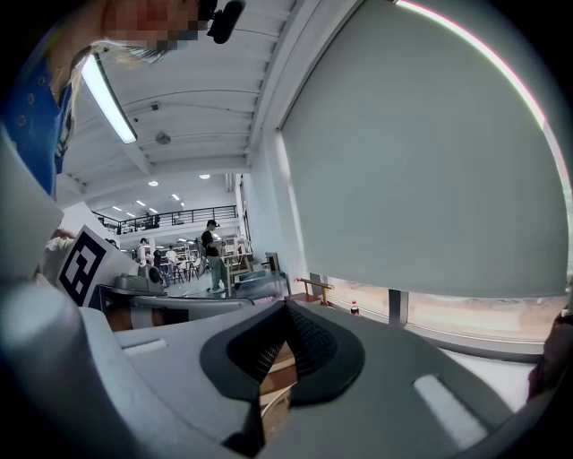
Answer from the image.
Is the bottle at column 354, row 307 set back farther from the camera than the surface at column 184, row 267? -> No
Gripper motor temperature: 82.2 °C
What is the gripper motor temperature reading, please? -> The gripper motor temperature is 82.2 °C.
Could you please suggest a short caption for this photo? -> Gripper view of a bright workspace
Given 1.1 feet, is the surface at column 363, row 156 nearer the camera than that? -> No
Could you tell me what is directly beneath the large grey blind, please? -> A strip of uncovered window is beneath the large grey blind.
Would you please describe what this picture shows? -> A wide-angle view from a gripper shows its dark jaws in front, a large grey blind on the right, and a bright white room with people in the background.
